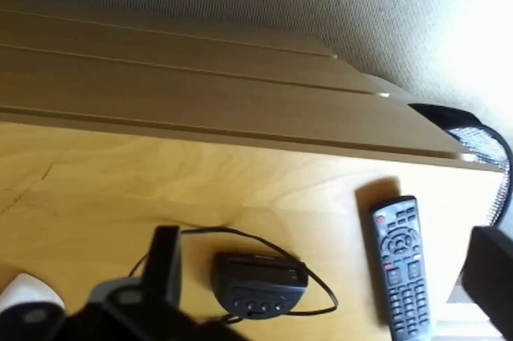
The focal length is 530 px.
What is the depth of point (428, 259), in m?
0.593
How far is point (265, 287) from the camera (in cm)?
52.7
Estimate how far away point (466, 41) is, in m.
1.302
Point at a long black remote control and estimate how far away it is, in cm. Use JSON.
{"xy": [396, 218], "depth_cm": 53.7}
